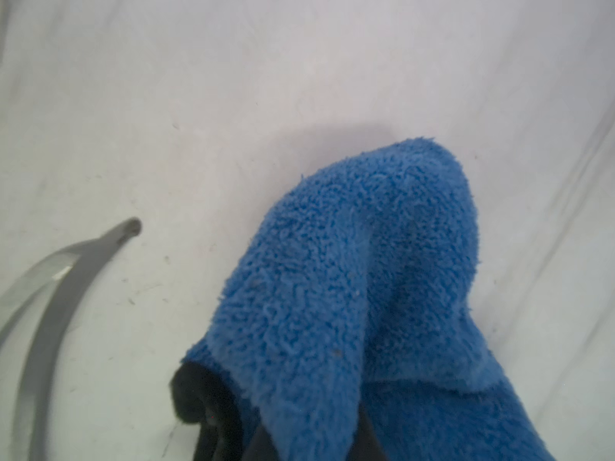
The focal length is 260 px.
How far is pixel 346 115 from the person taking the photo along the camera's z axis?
140 mm

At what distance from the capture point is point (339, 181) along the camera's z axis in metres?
0.078

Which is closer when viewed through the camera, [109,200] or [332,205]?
[332,205]

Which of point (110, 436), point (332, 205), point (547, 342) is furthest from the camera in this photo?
point (110, 436)

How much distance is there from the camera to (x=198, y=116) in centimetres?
15.1

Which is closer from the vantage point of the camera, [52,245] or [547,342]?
[547,342]

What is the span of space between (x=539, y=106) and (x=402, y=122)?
0.069 m

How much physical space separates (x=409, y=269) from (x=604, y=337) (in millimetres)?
117

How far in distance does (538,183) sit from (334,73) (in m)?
0.118

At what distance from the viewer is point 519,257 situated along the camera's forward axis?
0.412ft

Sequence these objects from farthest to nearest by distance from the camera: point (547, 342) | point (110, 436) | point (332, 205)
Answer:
point (110, 436) > point (547, 342) > point (332, 205)

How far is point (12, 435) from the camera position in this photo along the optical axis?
0.151 m

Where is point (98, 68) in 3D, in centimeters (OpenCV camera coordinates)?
(-13.1, -9.5, 16.1)

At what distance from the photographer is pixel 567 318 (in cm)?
12.2

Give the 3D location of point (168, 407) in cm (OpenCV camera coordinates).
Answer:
(-7.4, 8.8, 14.1)

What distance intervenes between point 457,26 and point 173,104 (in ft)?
0.542

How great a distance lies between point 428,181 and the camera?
8.0cm

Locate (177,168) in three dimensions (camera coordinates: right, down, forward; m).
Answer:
(-0.075, -0.034, 0.150)

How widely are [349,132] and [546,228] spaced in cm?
10.8

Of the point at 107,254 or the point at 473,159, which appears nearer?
the point at 473,159

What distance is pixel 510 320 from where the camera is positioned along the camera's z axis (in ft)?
0.408

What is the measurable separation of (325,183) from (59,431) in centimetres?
19.8

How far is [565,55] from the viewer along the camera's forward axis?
13.0 centimetres
